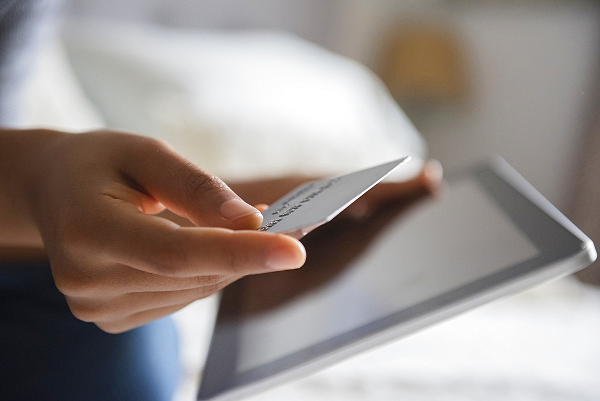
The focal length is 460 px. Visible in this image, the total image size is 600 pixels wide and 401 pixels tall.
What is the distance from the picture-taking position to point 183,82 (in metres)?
1.15

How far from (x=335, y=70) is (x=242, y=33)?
0.74 m

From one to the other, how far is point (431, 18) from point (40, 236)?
2.39 meters

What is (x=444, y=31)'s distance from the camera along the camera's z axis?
227 cm

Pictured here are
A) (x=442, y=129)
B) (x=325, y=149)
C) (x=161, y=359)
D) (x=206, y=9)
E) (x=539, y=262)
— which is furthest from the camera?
(x=442, y=129)

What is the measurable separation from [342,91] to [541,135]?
120cm

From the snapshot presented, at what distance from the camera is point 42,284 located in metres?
0.35

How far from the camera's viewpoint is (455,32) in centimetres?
226

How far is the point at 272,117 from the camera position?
3.68 feet

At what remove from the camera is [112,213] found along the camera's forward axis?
0.68 ft

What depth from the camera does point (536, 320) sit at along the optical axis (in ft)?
2.45

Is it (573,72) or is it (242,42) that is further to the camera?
(573,72)

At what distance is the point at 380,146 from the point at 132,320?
106cm

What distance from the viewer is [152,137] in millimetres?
257

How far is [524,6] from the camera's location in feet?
6.63

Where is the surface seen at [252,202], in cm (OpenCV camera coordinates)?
(-5, 0, 52)

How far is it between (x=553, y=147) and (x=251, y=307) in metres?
2.06

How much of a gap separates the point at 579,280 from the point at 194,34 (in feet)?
5.26

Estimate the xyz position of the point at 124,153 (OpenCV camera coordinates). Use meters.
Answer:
(-0.09, -0.03, 0.25)

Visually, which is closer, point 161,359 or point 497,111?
point 161,359

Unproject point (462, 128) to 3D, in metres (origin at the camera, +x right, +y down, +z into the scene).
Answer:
(0.83, -0.37, 2.34)

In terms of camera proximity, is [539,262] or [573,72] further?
[573,72]

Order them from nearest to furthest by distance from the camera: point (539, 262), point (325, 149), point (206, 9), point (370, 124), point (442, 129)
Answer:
point (539, 262) < point (325, 149) < point (370, 124) < point (206, 9) < point (442, 129)
